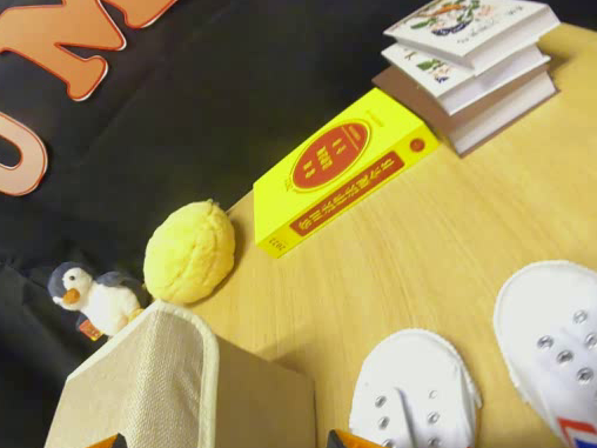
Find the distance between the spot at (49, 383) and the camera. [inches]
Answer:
36.5 in.
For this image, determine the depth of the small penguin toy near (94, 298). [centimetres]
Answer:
67.6 cm.
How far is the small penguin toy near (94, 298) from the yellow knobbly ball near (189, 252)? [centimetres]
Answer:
30.9 cm.
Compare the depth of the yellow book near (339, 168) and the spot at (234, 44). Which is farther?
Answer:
The spot at (234, 44).
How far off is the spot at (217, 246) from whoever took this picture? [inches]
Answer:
21.7 in.
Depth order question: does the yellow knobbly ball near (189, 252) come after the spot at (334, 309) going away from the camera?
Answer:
Yes.
